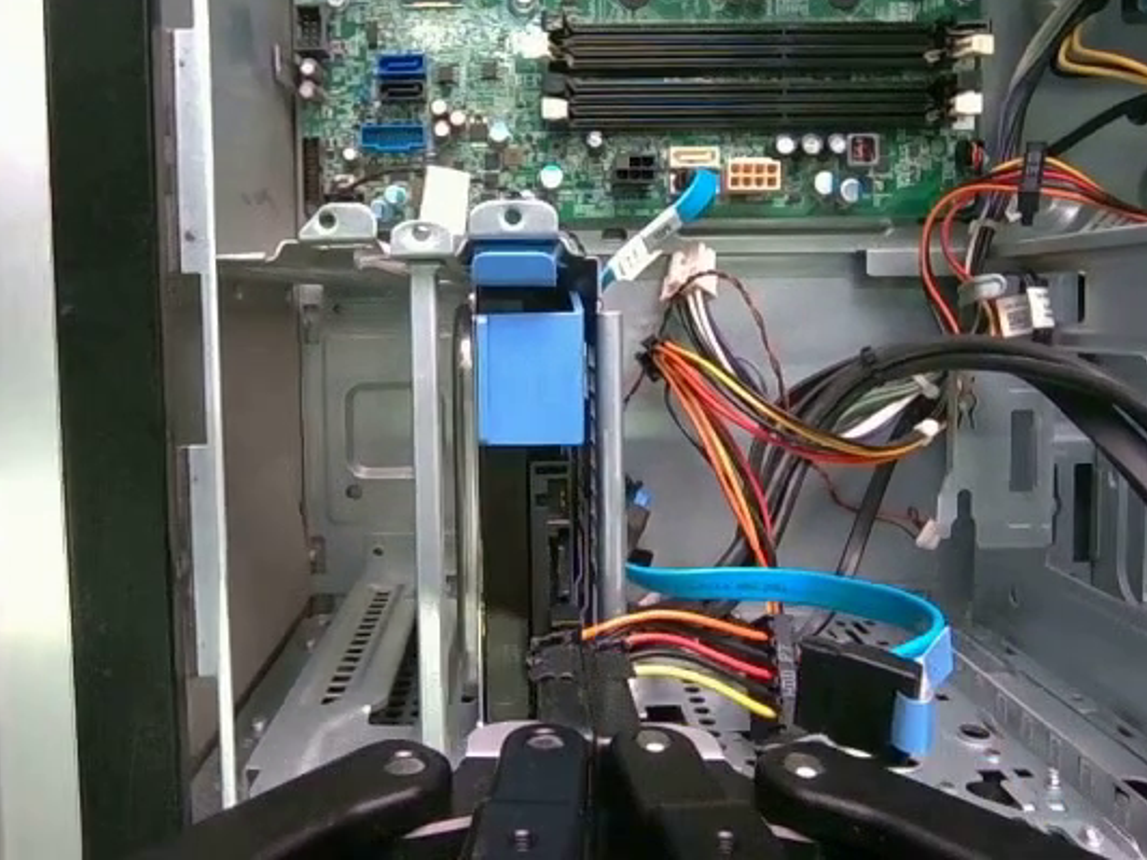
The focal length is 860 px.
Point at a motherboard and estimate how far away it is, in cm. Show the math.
Pixel: (576, 18)
Edges: (296, 26), (984, 26)
Span in pixels = 984 − 296 = 688 px
Real span ≈ 24.4 cm
Distance = focal length × real span ÷ span in pixels = 860 × 24.4 ÷ 688 = 30.5 cm
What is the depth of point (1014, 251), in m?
0.28
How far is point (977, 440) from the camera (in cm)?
27.5
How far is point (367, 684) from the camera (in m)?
0.23
